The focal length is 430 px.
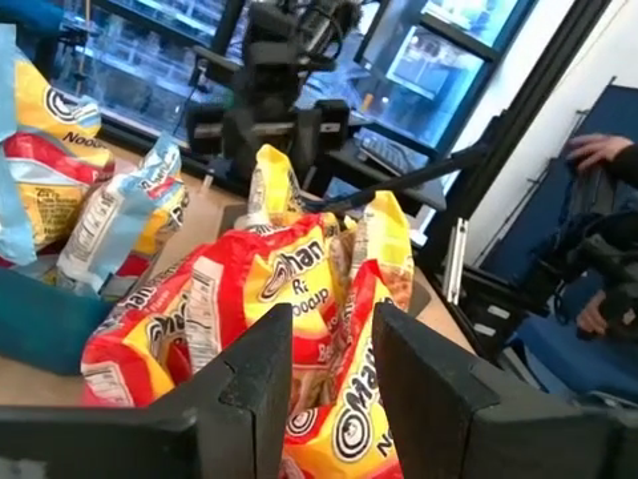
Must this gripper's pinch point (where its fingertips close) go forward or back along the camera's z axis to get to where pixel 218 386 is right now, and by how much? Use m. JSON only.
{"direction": "back", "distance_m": 0.047}

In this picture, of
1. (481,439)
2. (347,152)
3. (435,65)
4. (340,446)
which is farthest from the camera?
(435,65)

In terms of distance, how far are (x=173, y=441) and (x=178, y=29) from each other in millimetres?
3394

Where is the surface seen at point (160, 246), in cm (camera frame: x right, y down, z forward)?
(-9.7, 0.4, 25.6)

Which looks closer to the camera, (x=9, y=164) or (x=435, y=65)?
(x=9, y=164)

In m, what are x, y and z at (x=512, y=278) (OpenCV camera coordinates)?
(0.397, 0.081, 0.912)

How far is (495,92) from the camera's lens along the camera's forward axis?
11.014ft

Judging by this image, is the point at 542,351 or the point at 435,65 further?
the point at 435,65

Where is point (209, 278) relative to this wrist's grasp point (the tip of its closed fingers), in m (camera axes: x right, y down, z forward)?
(-0.048, -0.004, 0.066)

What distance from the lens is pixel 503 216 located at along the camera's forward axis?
323.5 cm

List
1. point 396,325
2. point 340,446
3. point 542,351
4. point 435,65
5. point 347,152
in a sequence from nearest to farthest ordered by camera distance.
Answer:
point 396,325, point 340,446, point 347,152, point 542,351, point 435,65

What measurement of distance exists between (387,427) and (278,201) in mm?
229

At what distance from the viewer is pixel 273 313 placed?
9.7 cm

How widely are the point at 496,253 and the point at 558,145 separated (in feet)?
2.742

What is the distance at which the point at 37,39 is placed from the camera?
1.751 metres

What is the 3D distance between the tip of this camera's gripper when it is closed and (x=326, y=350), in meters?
0.121

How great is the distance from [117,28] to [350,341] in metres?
3.334

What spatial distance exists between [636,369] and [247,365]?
2.106 metres

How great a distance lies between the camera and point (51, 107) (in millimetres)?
232

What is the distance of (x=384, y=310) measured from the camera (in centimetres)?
10.2

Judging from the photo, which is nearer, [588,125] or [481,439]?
[481,439]

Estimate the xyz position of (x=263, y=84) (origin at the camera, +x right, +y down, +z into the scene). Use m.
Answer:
(-0.062, -0.173, 0.479)

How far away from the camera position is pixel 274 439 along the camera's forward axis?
0.247 feet

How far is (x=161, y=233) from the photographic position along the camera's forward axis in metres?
0.247

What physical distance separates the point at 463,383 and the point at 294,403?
14.2cm

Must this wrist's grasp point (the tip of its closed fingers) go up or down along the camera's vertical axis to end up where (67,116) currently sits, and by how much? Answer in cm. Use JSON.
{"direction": "up", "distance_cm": 9.2}

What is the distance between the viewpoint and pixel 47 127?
230mm
